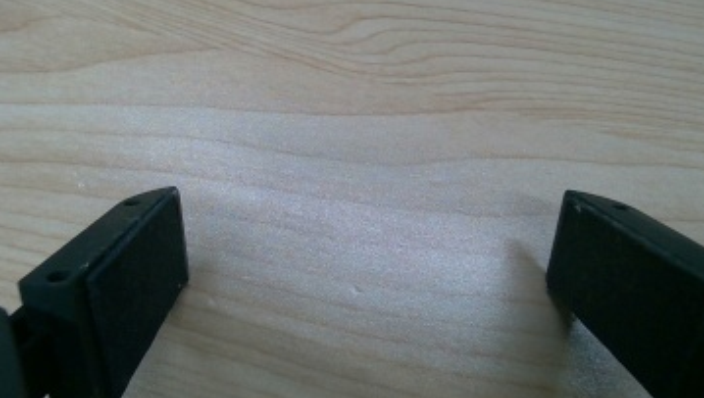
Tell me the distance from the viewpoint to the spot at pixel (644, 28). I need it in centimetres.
About 14.2 centimetres.
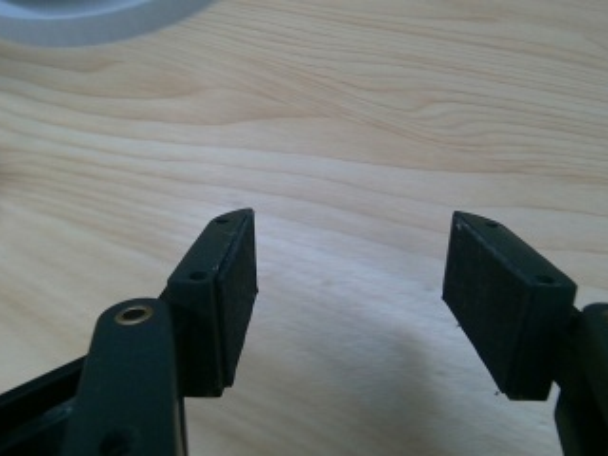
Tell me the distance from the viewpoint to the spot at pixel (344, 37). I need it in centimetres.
About 20.4 centimetres.
